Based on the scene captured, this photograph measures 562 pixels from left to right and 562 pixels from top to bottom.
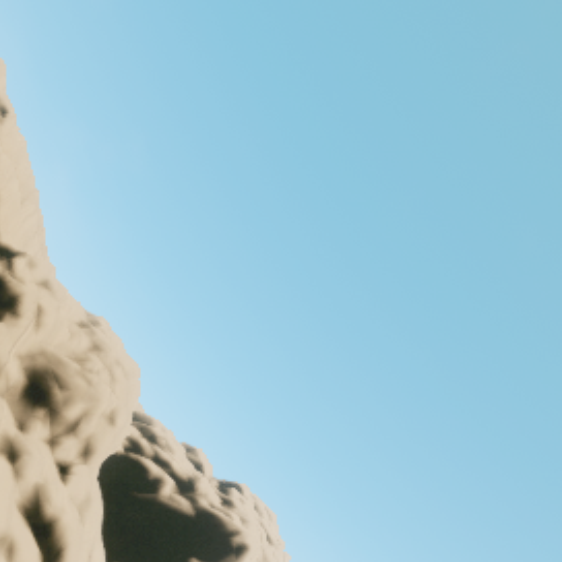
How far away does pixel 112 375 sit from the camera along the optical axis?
113 feet

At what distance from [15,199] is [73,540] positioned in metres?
20.4

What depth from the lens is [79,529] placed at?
80.8ft

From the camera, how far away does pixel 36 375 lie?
97.1ft

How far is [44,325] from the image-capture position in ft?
103

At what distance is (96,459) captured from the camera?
1184 inches

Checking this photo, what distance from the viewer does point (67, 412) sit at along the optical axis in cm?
2960

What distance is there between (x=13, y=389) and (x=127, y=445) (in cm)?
1667

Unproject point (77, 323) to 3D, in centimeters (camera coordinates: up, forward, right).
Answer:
(-235, 3551, -1151)

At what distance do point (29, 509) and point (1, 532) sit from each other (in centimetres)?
248

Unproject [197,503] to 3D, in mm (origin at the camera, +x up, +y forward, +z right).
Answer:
(-15671, 44640, -6020)

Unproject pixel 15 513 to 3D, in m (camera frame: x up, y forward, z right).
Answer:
(-8.81, 22.68, -10.11)

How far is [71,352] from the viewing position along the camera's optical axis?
32.6 m

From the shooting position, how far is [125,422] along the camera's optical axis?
1277 inches

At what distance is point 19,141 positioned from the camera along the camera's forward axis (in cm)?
4740
